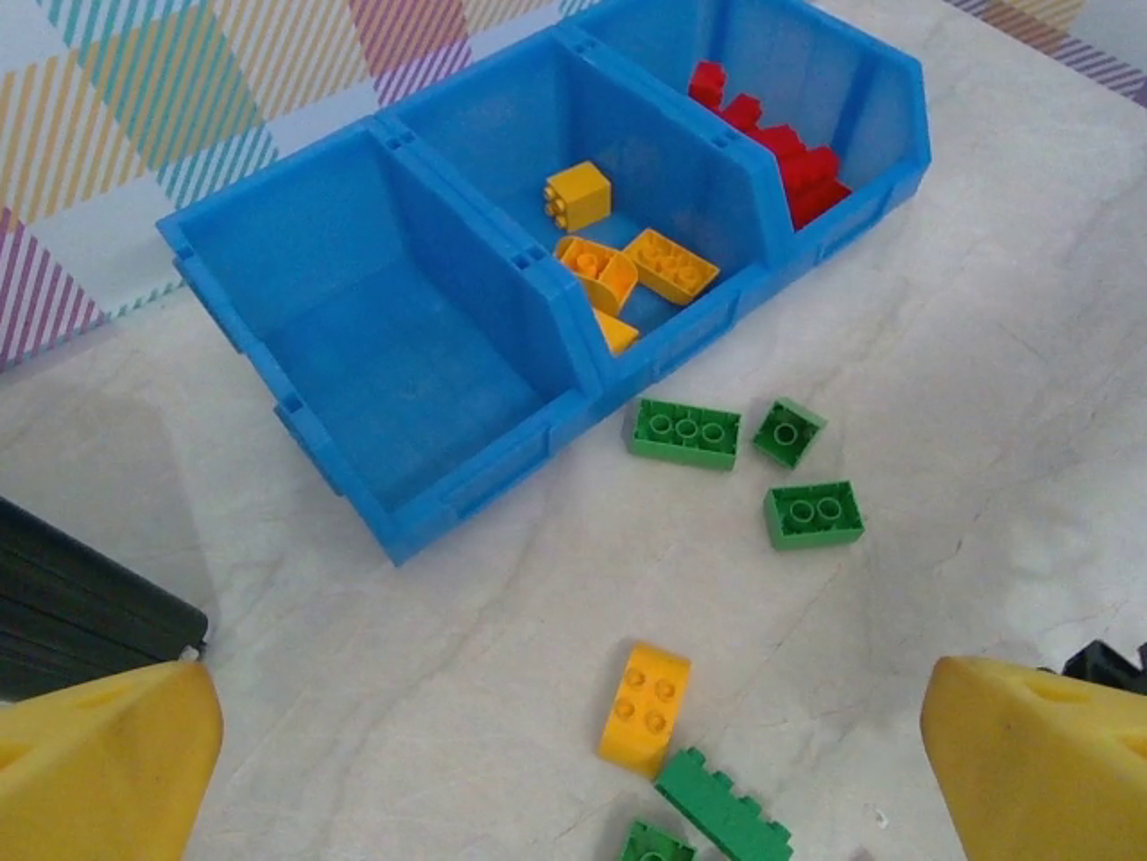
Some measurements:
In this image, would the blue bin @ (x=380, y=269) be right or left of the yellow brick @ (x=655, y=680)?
Left
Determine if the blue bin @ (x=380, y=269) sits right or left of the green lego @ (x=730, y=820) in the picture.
Left
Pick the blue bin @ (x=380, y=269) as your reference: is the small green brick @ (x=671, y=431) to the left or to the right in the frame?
Right
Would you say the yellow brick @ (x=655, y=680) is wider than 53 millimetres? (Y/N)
N
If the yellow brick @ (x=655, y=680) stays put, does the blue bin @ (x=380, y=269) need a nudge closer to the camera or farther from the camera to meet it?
Closer
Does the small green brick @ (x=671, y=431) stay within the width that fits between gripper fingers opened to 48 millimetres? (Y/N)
Y
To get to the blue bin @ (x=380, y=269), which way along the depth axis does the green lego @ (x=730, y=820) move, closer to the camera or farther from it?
Farther
